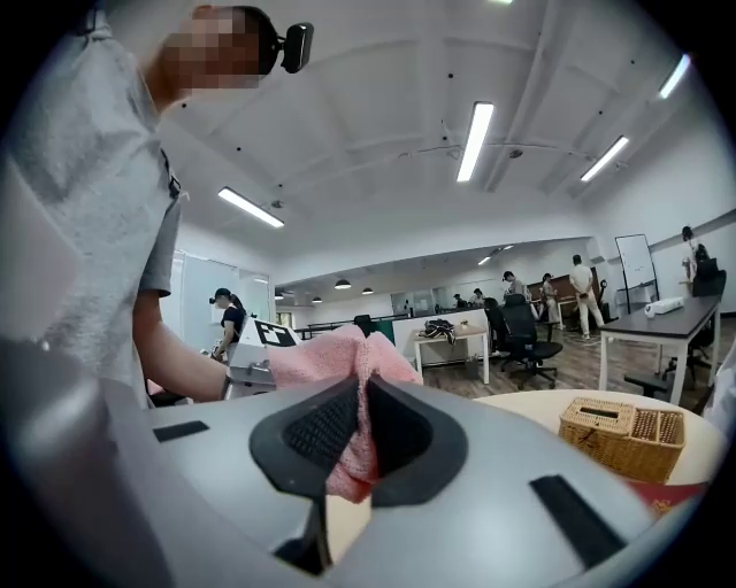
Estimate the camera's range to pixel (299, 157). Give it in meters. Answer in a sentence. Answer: Looking through the camera, pixel (299, 157) is about 2.345 m away.
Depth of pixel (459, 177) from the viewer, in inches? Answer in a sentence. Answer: The distance from the camera to pixel (459, 177) is 81.0 in.
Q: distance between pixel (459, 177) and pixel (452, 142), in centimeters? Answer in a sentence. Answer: From pixel (459, 177) to pixel (452, 142) it is 85.0 cm.
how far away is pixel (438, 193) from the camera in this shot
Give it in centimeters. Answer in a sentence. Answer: Pixel (438, 193) appears at a camera distance of 327.0 cm.
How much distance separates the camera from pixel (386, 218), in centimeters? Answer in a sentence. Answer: Relative to the camera, pixel (386, 218) sits at a depth of 347.4 cm.
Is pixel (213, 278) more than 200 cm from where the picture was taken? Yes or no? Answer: Yes
